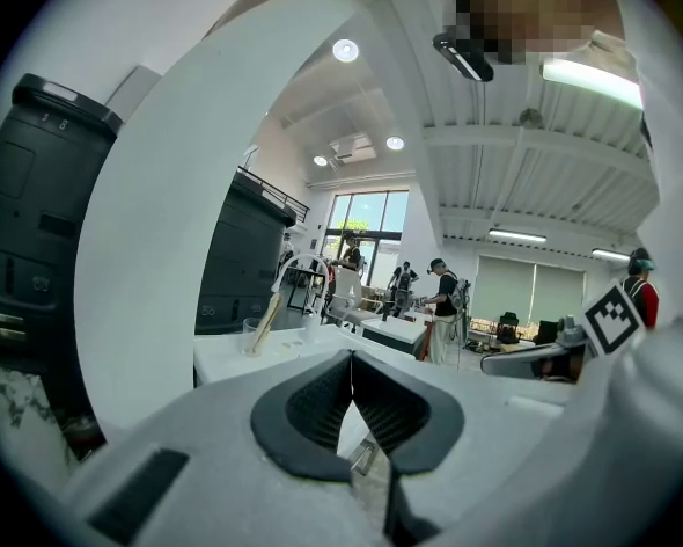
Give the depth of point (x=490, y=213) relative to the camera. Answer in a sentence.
Its depth is about 8.1 ft.
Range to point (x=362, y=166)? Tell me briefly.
About 17.9 ft.
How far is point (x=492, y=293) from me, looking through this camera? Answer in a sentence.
Point (x=492, y=293) sits about 12.4 ft away.
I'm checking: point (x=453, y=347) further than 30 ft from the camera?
No.
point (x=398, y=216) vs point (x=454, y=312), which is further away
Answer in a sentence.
It's point (x=398, y=216).
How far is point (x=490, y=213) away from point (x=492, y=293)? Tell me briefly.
Close to 8.3 ft.
